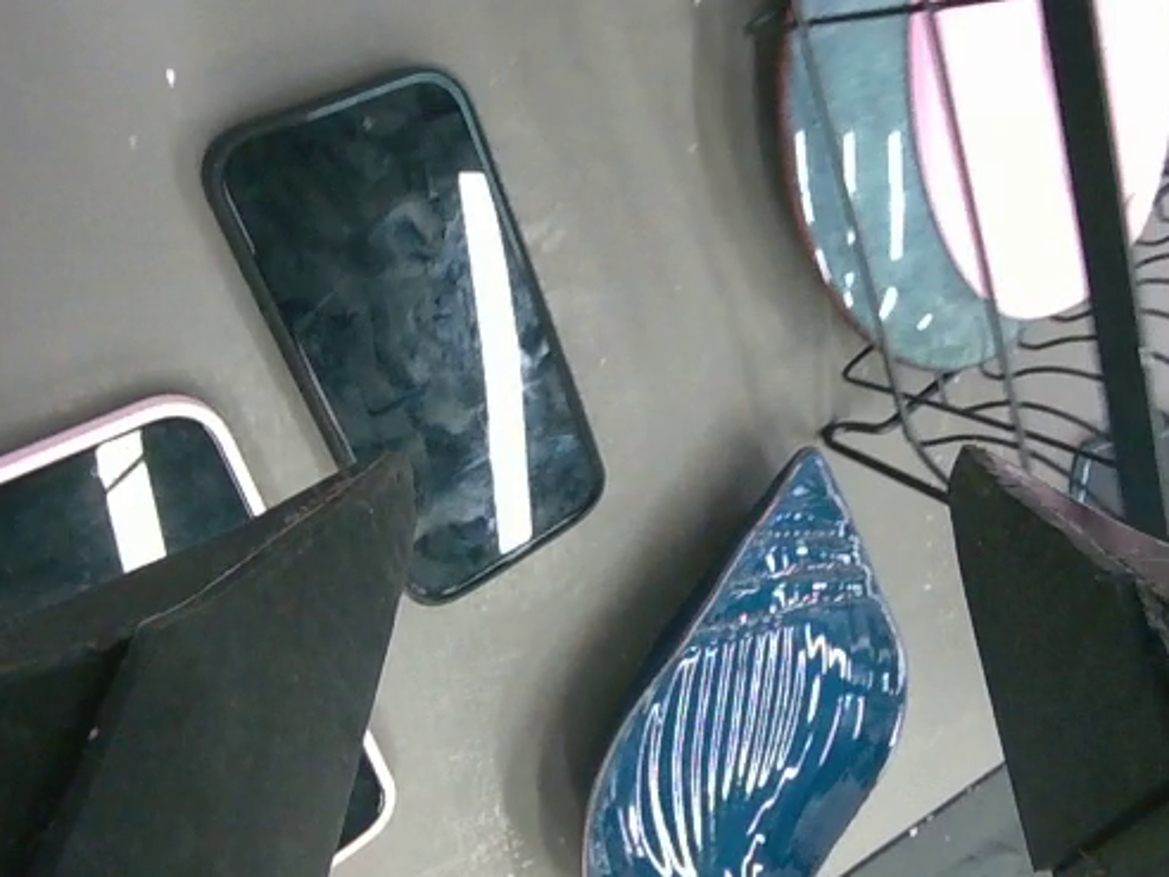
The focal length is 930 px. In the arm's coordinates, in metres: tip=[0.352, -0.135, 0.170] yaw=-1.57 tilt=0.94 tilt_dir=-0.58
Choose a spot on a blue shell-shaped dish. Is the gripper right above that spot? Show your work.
Blue shell-shaped dish: at (754, 737)
Spot straight below the gripper: (387, 373)
Error right in the image ≈ 0.139 m
Error up in the image ≈ -0.157 m
Image right, in the arm's axes = (cos(yaw), sin(yaw)) = (cos(-1.57), sin(-1.57)) = (0.001, -1.000)
Image up, in the arm's axes = (-sin(yaw), cos(yaw)) = (1.000, 0.001)
Move = error right * image right + error up * image up = 0.139 * (0.001, -1.000) + (-0.157) * (1.000, 0.001) = (-0.157, -0.139) m
Goal = tip + move = (0.352, -0.135) + (-0.157, -0.139) = (0.195, -0.274) m
Distance to move = sqrt((-0.157)^2 + (-0.139)^2) = 0.210 m
Lined up (within 0.02 m)? 0.210 >= 0.02, so no
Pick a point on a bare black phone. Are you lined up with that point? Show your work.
Bare black phone: at (402, 331)
Spot straight below the gripper: (387, 373)
Error right in the image ≈ 0.005 m
Error up in the image ≈ 0.012 m
Image right, in the arm's axes = (cos(yaw), sin(yaw)) = (cos(-1.57), sin(-1.57)) = (0.001, -1.000)
Image up, in the arm's axes = (-sin(yaw), cos(yaw)) = (1.000, 0.001)
Move = error right * image right + error up * image up = 0.005 * (0.001, -1.000) + 0.012 * (1.000, 0.001) = (0.012, -0.005) m
Goal = tip + move = (0.352, -0.135) + (0.012, -0.005) = (0.364, -0.140) m
Distance to move = sqrt(0.012^2 + (-0.005)^2) = 0.013 m
Lined up (within 0.02 m)? 0.013 < 0.02, so yes
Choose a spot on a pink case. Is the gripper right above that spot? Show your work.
Pink case: at (67, 507)
Spot straight below the gripper: (387, 373)
Error right in the image ≈ -0.079 m
Error up in the image ≈ -0.026 m
Image right, in the arm's axes = (cos(yaw), sin(yaw)) = (cos(-1.57), sin(-1.57)) = (0.001, -1.000)
Image up, in the arm's axes = (-sin(yaw), cos(yaw)) = (1.000, 0.001)
Move = error right * image right + error up * image up = -0.079 * (0.001, -1.000) + (-0.026) * (1.000, 0.001) = (-0.026, 0.079) m
Goal = tip + move = (0.352, -0.135) + (-0.026, 0.079) = (0.326, -0.056) m
Distance to move = sqrt((-0.026)^2 + 0.079^2) = 0.083 m
Lined up (within 0.02 m)? 0.083 >= 0.02, so no
